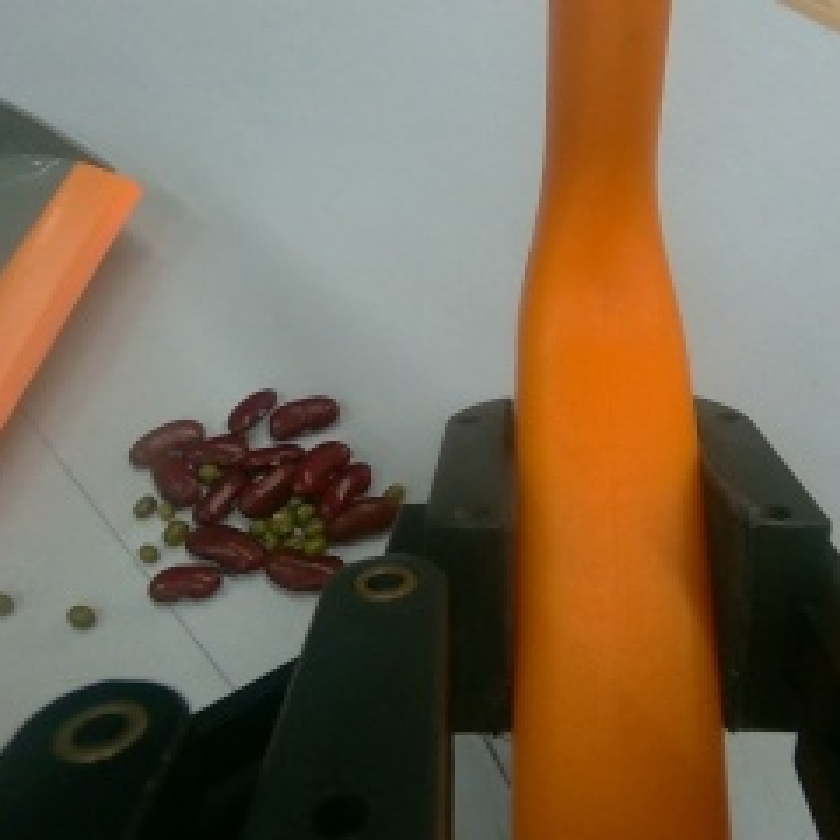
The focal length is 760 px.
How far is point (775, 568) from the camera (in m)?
0.076
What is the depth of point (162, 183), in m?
0.227
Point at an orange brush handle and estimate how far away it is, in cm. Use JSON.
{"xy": [621, 761], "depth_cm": 7.2}
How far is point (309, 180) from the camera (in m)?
0.231
